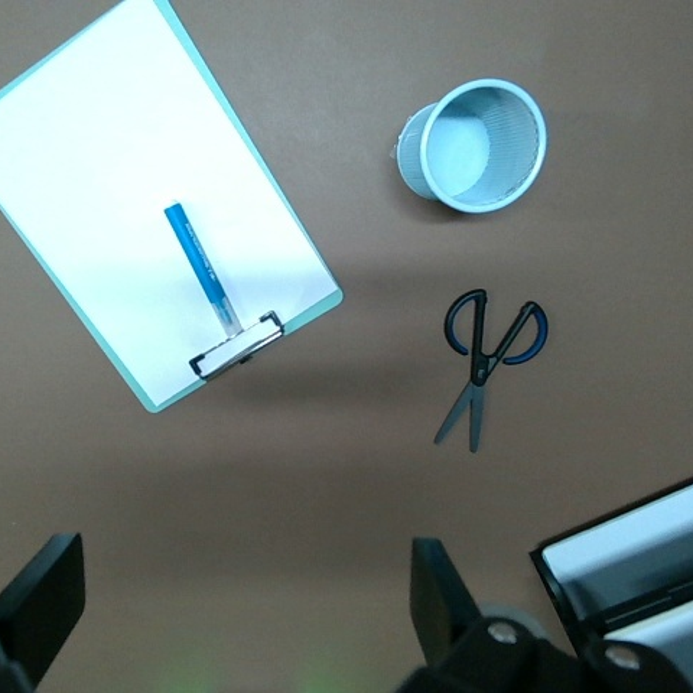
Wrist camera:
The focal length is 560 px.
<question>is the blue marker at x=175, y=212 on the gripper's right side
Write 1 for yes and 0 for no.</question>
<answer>0</answer>
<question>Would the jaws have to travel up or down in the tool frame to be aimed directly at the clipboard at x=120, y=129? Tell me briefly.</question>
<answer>It's up in the gripper's frame.</answer>
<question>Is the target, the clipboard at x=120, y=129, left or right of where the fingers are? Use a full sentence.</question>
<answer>In the photo, the clipboard at x=120, y=129 is found to the left of the gripper.</answer>
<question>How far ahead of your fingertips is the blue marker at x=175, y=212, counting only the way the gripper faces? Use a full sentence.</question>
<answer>The fingertips would draw even with the blue marker at x=175, y=212 after a forward move of 34.2 cm.</answer>
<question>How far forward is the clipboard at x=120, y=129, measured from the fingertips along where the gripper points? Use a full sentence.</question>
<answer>The fingertips would draw even with the clipboard at x=120, y=129 after a forward move of 34.4 cm.</answer>
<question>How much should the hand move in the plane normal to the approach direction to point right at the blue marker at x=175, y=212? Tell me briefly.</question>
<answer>Move 8.5 cm to the left and 14.0 cm up.</answer>
